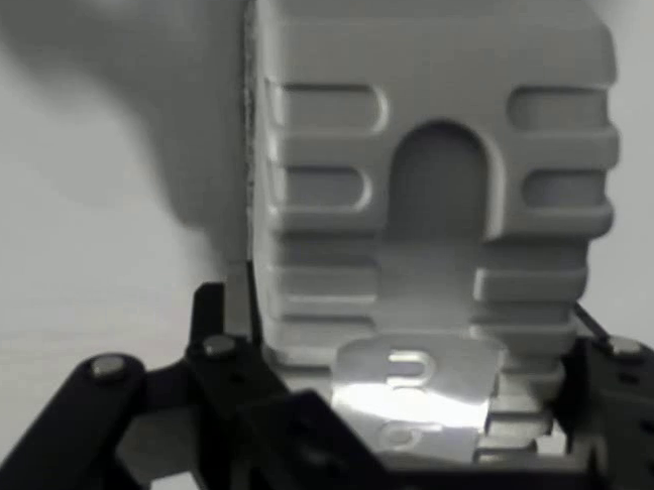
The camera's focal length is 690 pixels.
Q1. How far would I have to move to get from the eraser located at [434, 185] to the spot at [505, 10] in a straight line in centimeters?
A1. 3.1

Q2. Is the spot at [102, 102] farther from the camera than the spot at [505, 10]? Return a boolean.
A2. True

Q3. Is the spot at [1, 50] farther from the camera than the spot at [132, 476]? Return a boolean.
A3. True

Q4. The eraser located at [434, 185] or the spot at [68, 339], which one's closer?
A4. eraser located at [434, 185]

